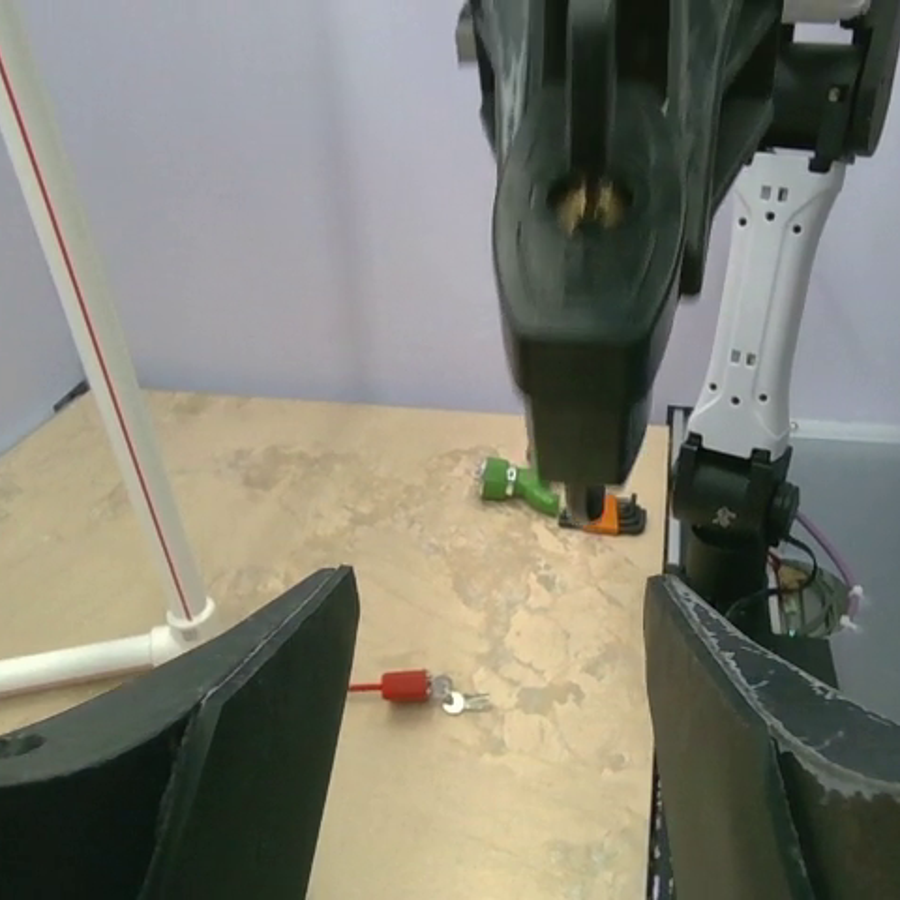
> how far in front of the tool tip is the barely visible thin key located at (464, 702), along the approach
About 16.9 cm
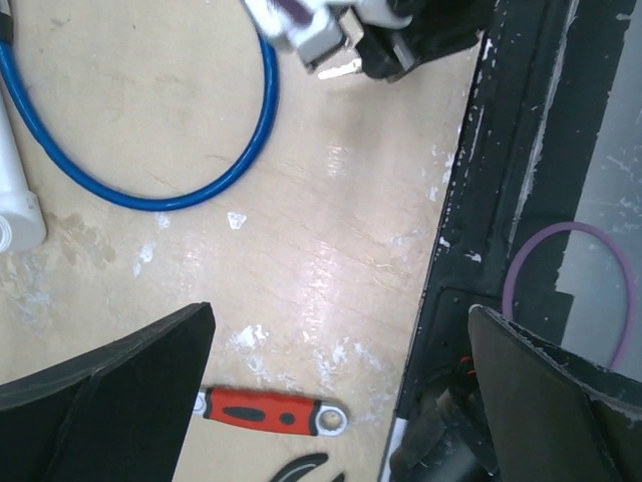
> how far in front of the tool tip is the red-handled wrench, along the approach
About 6.8 cm
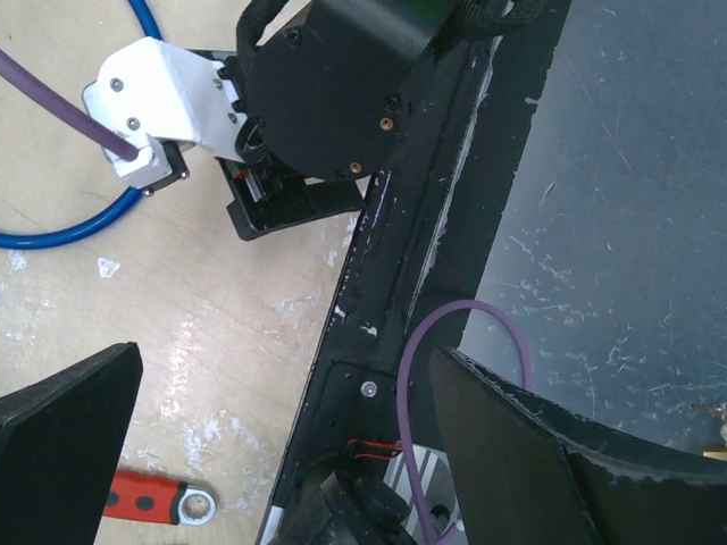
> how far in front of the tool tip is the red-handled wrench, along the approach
About 4.3 cm
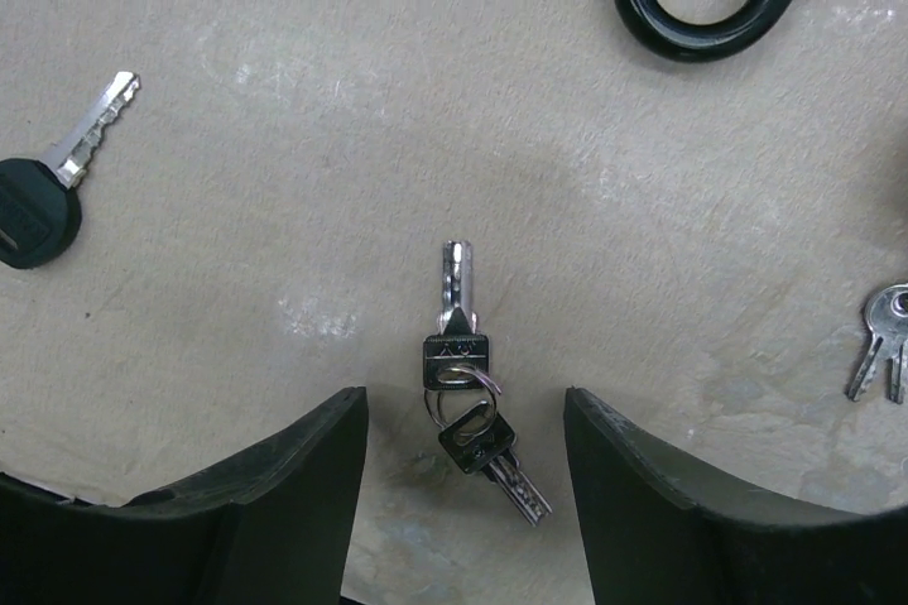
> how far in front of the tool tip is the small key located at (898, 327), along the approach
About 0.9 cm
